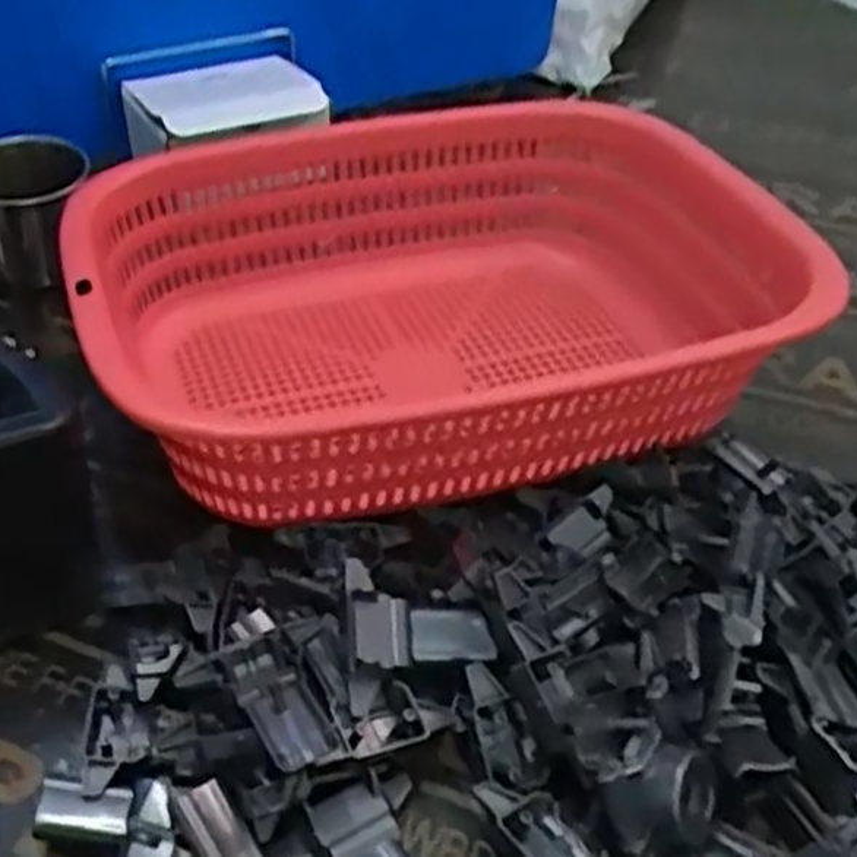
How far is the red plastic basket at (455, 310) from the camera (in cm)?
55.0
